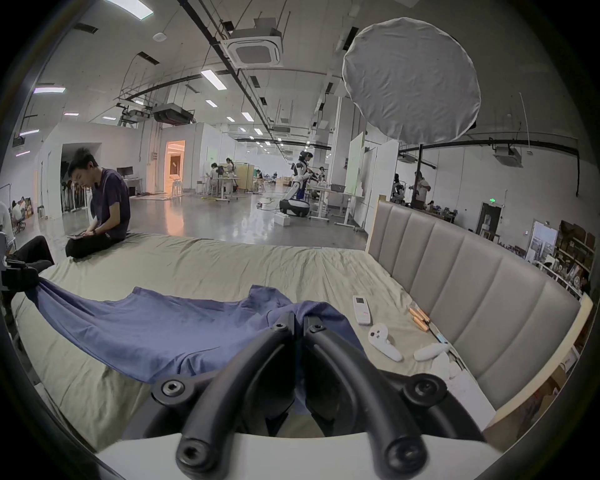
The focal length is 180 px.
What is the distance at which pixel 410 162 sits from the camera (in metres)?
7.433

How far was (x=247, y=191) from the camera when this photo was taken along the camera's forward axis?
22.068 ft

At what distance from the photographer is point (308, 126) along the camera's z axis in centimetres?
665.0

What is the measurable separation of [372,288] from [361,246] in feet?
7.164

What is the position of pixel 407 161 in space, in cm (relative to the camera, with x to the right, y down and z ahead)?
(554.6, -408.9, 747.8)

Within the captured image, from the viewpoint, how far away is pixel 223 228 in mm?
2941

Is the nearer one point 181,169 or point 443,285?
point 443,285

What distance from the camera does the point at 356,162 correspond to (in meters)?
3.695

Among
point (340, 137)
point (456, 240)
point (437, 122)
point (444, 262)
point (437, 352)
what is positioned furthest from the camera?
point (340, 137)

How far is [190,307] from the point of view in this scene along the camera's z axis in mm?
460

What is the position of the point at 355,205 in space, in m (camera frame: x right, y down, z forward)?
(1.366, -0.854, 4.184)

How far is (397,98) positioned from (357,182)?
297.2 centimetres

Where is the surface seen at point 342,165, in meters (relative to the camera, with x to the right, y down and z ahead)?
(1.391, -2.481, 5.441)

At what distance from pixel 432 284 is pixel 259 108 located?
8.410 metres

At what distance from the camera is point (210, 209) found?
410.2 cm

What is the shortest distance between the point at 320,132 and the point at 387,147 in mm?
4966

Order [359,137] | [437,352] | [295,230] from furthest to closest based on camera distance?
1. [359,137]
2. [295,230]
3. [437,352]

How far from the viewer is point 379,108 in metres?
0.846

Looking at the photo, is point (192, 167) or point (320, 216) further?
point (192, 167)

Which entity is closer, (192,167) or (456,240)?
(456,240)

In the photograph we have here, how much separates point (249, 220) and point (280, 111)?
19.418ft

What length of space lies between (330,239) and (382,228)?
193.2 centimetres

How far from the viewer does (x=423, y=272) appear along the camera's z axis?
23.30 inches
